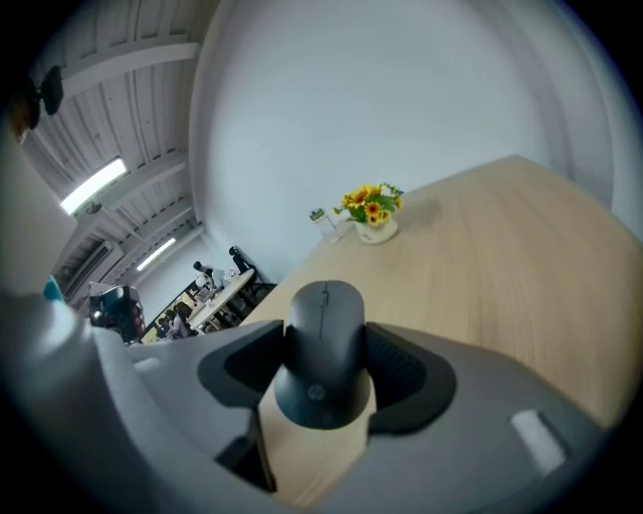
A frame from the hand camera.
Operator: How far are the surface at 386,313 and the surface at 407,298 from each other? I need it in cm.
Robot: 4.3 centimeters
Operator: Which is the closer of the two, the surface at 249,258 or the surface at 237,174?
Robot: the surface at 237,174
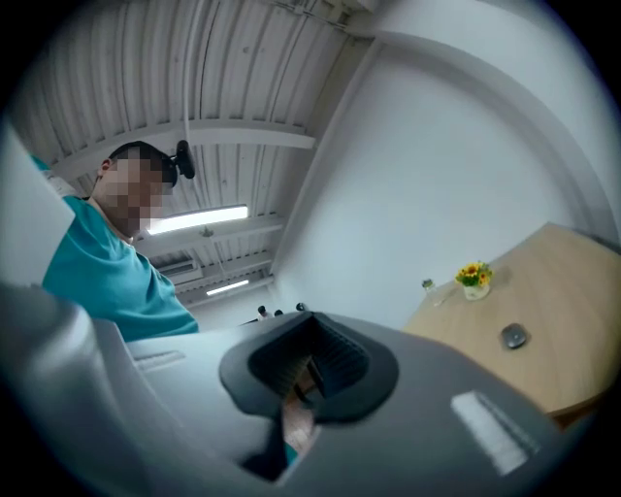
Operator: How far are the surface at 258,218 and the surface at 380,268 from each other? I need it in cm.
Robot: 227.8 centimeters
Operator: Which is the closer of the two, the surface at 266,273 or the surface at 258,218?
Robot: the surface at 258,218
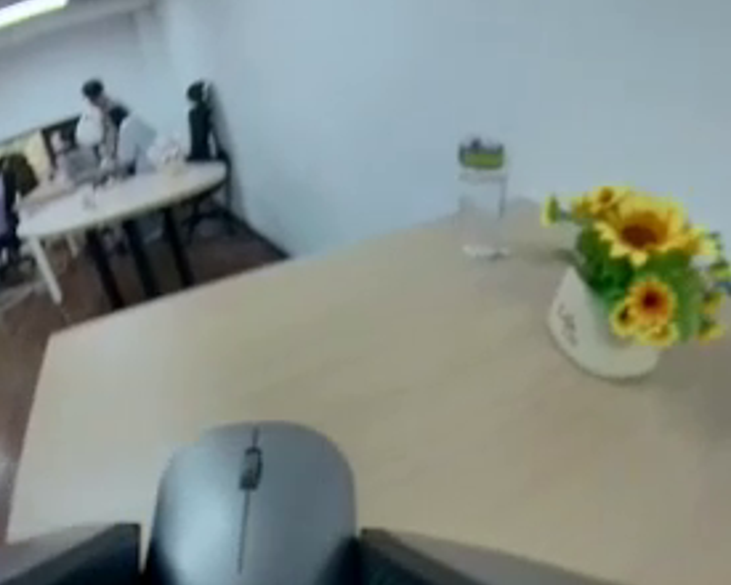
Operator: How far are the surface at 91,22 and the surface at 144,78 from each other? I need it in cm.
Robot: 89.5 centimeters
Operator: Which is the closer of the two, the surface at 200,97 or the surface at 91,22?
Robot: the surface at 200,97
